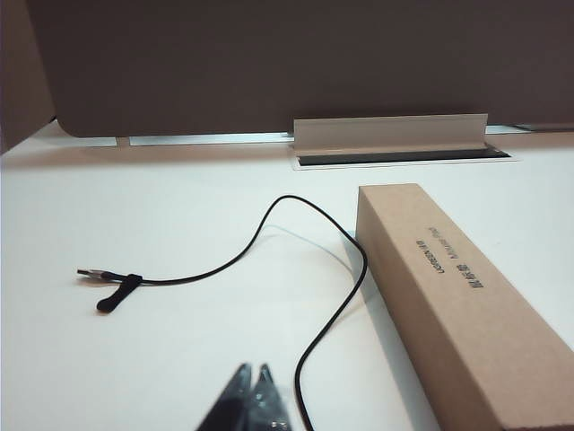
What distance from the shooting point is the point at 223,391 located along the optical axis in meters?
0.28

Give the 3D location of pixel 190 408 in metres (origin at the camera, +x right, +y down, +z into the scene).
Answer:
(-0.070, 0.128, 0.273)

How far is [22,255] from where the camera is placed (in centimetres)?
43.7

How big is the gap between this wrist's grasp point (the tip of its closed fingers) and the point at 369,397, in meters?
0.21

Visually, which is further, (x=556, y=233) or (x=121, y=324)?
(x=556, y=233)

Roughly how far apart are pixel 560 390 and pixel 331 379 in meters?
0.14

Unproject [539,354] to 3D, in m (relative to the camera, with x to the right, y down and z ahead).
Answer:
(0.136, 0.077, 0.228)

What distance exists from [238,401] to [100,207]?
52.0 cm

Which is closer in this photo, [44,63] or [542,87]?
[44,63]

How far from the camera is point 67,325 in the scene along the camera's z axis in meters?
0.34

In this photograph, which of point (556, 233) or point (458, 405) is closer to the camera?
point (458, 405)

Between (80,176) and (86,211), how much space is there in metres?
0.14

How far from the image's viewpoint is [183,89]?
2.353ft

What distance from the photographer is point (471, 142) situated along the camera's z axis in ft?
2.57

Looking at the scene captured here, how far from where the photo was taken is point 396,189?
0.43m

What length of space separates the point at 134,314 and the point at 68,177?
0.38m

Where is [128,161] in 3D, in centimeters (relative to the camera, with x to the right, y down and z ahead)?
(-28.2, -9.4, 69.3)

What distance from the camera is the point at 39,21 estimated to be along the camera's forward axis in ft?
2.13

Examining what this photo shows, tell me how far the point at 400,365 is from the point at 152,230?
0.32 meters

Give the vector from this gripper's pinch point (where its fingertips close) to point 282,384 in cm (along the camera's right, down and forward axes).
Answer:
(0.0, 8.1, 19.5)

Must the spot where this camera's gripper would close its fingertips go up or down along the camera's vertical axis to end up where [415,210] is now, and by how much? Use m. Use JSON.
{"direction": "up", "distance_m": 0.044}

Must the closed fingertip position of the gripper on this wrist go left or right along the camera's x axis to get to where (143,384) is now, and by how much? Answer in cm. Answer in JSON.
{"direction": "left", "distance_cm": 9.7}

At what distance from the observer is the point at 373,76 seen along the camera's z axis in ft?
2.41

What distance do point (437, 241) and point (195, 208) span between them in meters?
0.32

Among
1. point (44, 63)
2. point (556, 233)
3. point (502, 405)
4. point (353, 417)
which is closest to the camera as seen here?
point (502, 405)

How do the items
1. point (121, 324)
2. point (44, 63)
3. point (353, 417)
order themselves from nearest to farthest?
point (353, 417) < point (121, 324) < point (44, 63)

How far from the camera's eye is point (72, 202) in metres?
0.55
